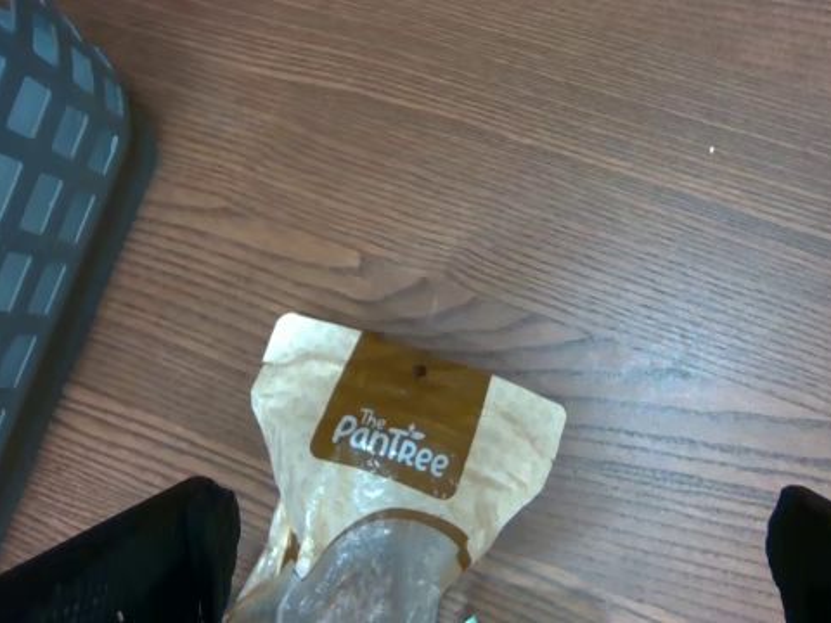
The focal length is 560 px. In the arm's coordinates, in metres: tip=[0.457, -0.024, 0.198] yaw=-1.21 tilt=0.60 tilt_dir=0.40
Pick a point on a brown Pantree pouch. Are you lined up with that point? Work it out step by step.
Brown Pantree pouch: at (412, 442)
Spot straight below the gripper: (504, 437)
Error right in the picture ~ -0.041 m
Error up in the picture ~ -0.001 m
Picture right, in the arm's axes = (cos(yaw), sin(yaw)) = (cos(-1.21), sin(-1.21)) = (0.353, -0.936)
Picture up, in the arm's axes = (-sin(yaw), cos(yaw)) = (0.936, 0.353)
Move = error right * picture right + error up * picture up = -0.041 * (0.353, -0.936) + (-0.001) * (0.936, 0.353) = (-0.015, 0.038) m
Target = tip + move = (0.457, -0.024) + (-0.015, 0.038) = (0.442, 0.014) m
Distance to move = sqrt((-0.015)**2 + 0.038**2) = 0.041 m
Lined up (within 0.02 m)? 0.041 >= 0.02, so no
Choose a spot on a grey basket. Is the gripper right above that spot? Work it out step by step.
Grey basket: at (35, 106)
Spot straight below the gripper: (504, 437)
Error right in the picture ~ -0.189 m
Error up in the picture ~ 0.133 m
Picture right, in the arm's axes = (cos(yaw), sin(yaw)) = (cos(-1.21), sin(-1.21)) = (0.353, -0.936)
Picture up, in the arm's axes = (-sin(yaw), cos(yaw)) = (0.936, 0.353)
Move = error right * picture right + error up * picture up = -0.189 * (0.353, -0.936) + 0.133 * (0.936, 0.353) = (0.058, 0.224) m
Target = tip + move = (0.457, -0.024) + (0.058, 0.224) = (0.515, 0.200) m
Distance to move = sqrt(0.058**2 + 0.224**2) = 0.231 m
Lined up (within 0.02 m)? 0.231 >= 0.02, so no
